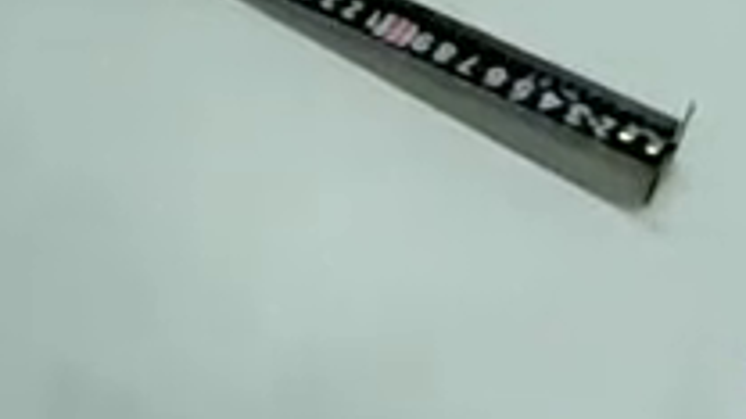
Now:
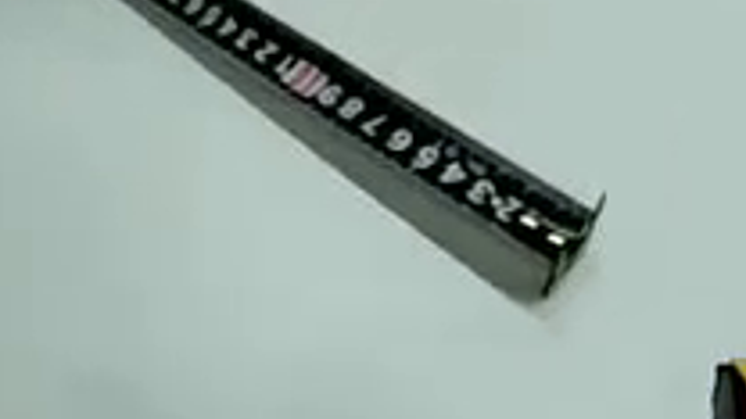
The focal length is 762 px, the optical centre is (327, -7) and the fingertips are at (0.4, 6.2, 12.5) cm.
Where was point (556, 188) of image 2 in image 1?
[645, 104]
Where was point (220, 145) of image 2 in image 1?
[313, 96]
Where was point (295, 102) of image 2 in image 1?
[390, 51]
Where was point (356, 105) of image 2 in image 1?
[449, 49]
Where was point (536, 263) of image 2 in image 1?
[637, 171]
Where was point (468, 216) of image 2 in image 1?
[568, 137]
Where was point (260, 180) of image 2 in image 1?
[355, 125]
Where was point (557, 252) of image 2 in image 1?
[655, 160]
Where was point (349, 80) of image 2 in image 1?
[439, 28]
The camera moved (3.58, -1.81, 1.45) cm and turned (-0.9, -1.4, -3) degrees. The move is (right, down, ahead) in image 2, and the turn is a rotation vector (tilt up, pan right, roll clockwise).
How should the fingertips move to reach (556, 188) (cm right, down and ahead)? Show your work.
In image 1: (645, 104)
Lens distortion: too large to triangulate
Depth ~ 19.7 cm
Right of the camera ~ 6.3 cm
Down from the camera ~ 5.3 cm
Offset = (right, down, depth) - fingertips = (6.3, 5.3, 19.7) - (0.4, 6.2, 12.5) = (5.9, -0.9, 7.2) cm
Is that point where the fingertips would close? no
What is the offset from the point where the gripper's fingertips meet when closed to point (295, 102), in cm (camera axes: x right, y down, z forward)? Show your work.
In image 1: (390, 51)
Lens distortion: small
Corrected for the turn = (390, 51) rotated by (0.9, 1.4, 3) degrees = (406, 43)
Disparity in x = 406 - 295 = 111 px
Pixels from centre = 406 - 327 = 79 px
Depth = (focal length * move right - pixels from centre * move ahead) / disparity = (762 * 3.58 - 79 * 1.45) / 111 = (2727.96 - 114.55) / 111 = 2613.41 / 111 = 23.5 cm
Right of the camera = (x - centre x) * depth / focal length = (295 - 327) * 23.5 / 762 = -1.0 cm
Down from the camera = (y - centre y) * depth / focal length = (102 - (-7)) * 23.5 / 762 = 3.4 cm
Offset = (right, down, depth) - fingertips = (-1.0, 3.4, 23.5) - (0.4, 6.2, 12.5) = (-1.4, -2.8, 11.0) cm
Is that point where the fingertips would close? no
